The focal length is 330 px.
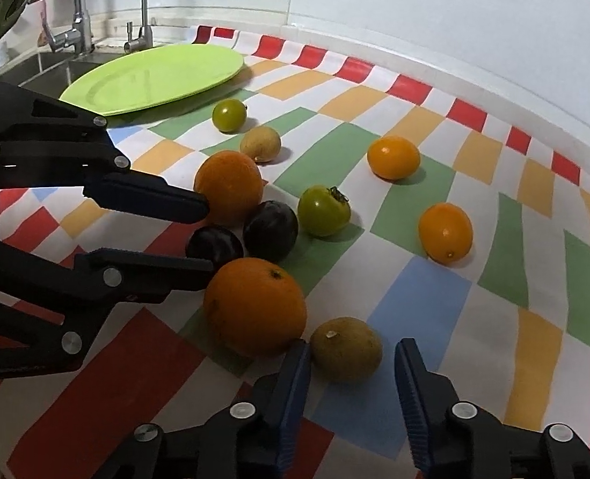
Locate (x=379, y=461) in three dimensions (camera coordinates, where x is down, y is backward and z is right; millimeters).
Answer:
(86, -104, 30)

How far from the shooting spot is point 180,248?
17.3 centimetres

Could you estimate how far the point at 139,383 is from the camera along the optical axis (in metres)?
0.121

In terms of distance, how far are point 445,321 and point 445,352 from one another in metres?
0.018

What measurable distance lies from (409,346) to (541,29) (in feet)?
1.241

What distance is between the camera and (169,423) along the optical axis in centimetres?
11.1

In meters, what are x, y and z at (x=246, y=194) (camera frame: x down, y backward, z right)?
(-0.023, -0.165, -0.025)

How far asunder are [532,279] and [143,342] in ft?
0.744

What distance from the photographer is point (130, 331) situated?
0.138m

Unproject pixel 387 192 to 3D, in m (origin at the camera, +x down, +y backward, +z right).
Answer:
(-0.033, -0.217, 0.062)

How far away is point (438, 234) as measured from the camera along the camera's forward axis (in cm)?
16.7

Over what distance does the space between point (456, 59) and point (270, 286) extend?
1.198 feet

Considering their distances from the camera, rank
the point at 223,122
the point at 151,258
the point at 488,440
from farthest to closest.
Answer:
the point at 223,122, the point at 151,258, the point at 488,440

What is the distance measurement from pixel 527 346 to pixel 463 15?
1.166ft

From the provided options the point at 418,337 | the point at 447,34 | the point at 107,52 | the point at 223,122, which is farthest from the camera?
the point at 107,52

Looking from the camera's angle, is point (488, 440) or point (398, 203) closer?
point (488, 440)

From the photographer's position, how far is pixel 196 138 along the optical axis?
0.815 feet

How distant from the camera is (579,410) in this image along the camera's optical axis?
0.358 feet

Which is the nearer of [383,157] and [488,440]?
[488,440]

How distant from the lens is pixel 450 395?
0.074m

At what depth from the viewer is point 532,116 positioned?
29.0 centimetres

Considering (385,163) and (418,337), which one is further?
(385,163)

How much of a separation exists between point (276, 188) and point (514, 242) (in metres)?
0.168
